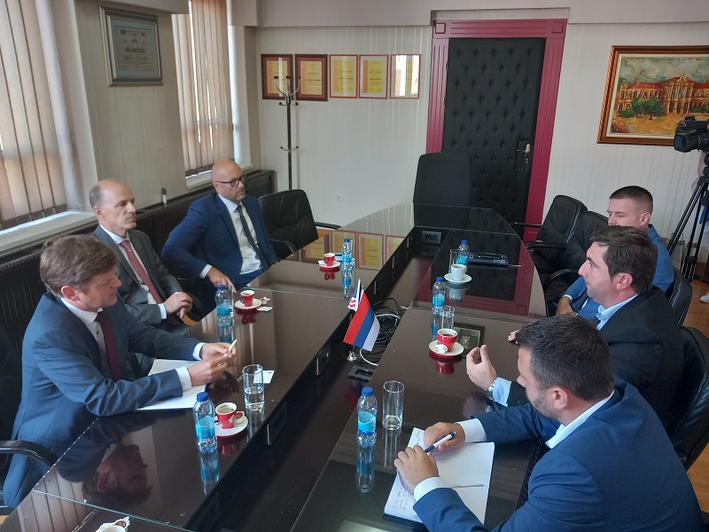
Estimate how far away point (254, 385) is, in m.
1.587
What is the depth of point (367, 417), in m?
1.425
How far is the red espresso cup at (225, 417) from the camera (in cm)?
152.3
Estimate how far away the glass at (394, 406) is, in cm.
148.1
